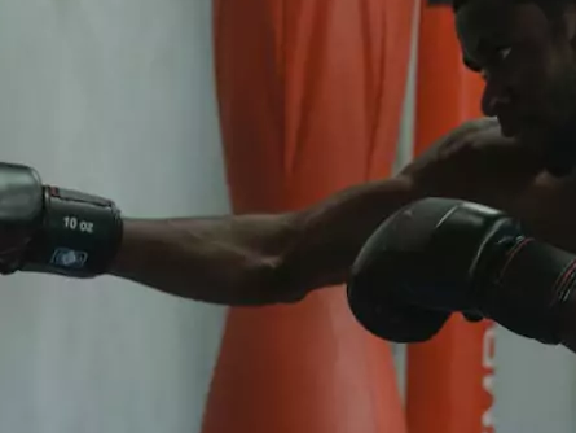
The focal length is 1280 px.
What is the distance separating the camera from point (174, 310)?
3444 mm

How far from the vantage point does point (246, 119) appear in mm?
2479

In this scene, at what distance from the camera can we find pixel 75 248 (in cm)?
161

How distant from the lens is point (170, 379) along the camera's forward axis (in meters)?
3.45

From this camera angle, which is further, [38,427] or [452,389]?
[452,389]

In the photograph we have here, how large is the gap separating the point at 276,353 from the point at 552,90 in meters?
0.98

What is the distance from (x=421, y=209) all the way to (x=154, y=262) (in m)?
0.45

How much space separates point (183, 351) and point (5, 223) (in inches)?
81.3

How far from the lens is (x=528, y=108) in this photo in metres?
1.54

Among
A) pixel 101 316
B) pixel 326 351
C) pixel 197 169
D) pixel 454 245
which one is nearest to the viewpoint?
pixel 454 245

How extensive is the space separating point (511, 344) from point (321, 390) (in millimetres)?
1932

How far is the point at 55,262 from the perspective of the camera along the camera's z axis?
1.60 metres

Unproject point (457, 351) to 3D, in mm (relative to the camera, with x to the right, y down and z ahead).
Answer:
(429, 344, 3222)

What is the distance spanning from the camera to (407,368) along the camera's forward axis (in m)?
3.32

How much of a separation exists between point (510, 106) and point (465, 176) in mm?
330

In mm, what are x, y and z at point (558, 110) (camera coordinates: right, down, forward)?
(331, -130, 1547)

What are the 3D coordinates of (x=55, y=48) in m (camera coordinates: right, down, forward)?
(-0.45, -0.33, 2.61)

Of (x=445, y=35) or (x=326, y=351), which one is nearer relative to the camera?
(x=326, y=351)

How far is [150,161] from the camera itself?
10.8ft

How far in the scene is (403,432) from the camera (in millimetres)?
2458

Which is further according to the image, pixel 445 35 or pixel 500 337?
pixel 500 337

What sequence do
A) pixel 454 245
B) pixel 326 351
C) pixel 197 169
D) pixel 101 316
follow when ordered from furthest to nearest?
pixel 197 169
pixel 101 316
pixel 326 351
pixel 454 245

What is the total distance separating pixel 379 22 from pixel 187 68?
114 centimetres
